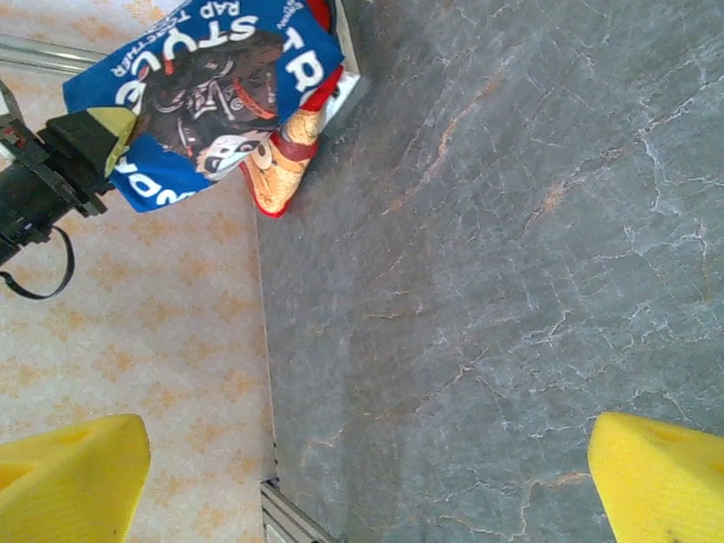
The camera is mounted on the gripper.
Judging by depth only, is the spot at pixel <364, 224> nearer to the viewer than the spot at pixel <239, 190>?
Yes.
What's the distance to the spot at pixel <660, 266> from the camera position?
9.1 inches.
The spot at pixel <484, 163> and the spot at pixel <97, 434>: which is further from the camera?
The spot at pixel <484, 163>.
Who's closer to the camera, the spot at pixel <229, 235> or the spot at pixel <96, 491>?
The spot at pixel <96, 491>.
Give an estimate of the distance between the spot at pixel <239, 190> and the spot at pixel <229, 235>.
3.5 inches.
